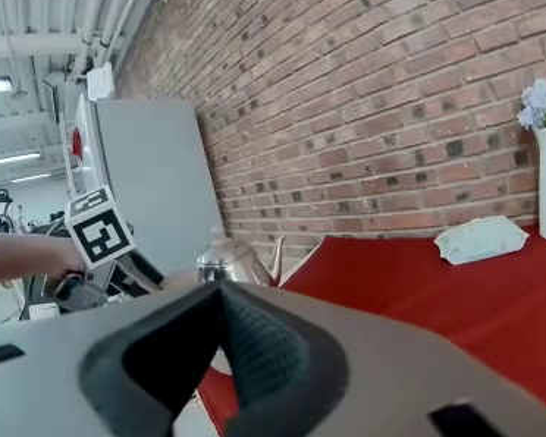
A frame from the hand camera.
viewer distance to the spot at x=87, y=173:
29.6 in
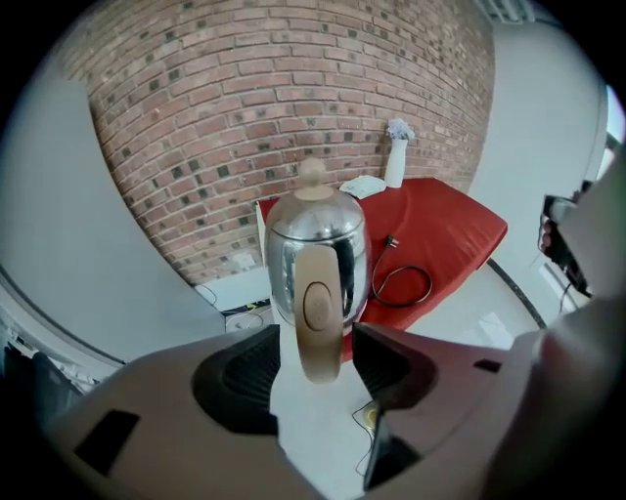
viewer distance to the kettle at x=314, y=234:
4.6 in
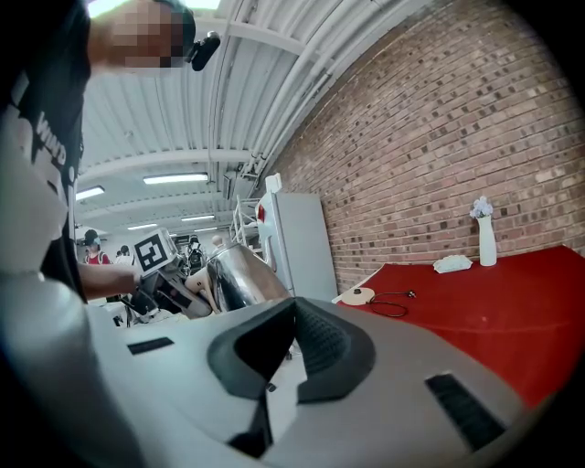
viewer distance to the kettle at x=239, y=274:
9.5 in
